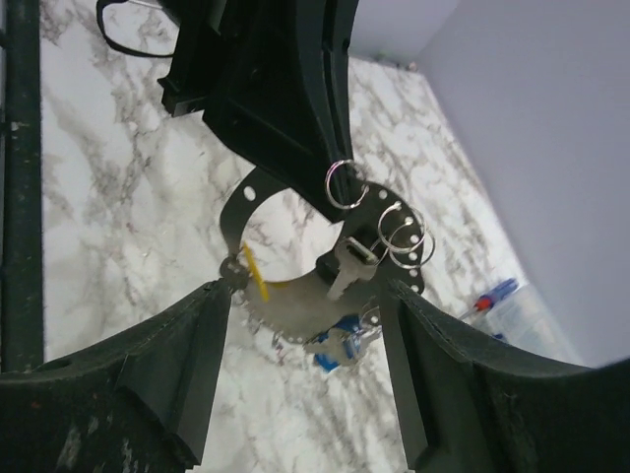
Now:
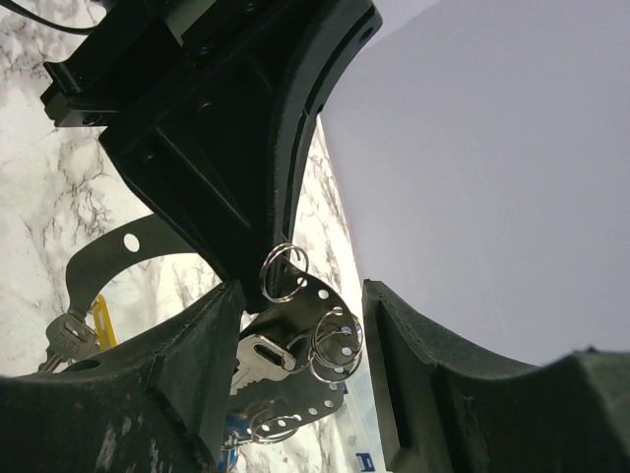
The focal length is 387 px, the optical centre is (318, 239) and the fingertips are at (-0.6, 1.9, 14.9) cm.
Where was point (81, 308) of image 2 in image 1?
[234, 253]
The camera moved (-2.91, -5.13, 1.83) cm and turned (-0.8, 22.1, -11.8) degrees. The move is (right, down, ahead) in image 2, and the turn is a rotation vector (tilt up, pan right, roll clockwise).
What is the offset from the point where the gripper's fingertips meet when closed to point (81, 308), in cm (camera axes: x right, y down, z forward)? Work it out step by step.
Same point in image 1: (234, 253)
Lens distortion: small
Corrected for the turn = (234, 253) rotated by (0.8, -22.1, 11.8) degrees = (54, 212)
Parallax in y = 212 - 308 = -96 px
Pixels from centre = 212 - 239 = -27 px
Depth = (focal length × move down - pixels from centre × move ahead) / parallax = (387 × (-5.13) - (-27) × 1.83) / (-96) = (-1985.31 - (-49.41)) / (-96) = -1935.9 / (-96) = 20.2 cm
Right of the camera ≈ -12.5 cm
Down from the camera ≈ 3.7 cm
From the fingertips = (right, down, depth) - fingertips = (-12.5, 3.7, 20.2) - (-0.6, 1.9, 14.9) = (-11.9, 1.8, 5.3) cm
If I closed now, would that point be between the fingertips? no
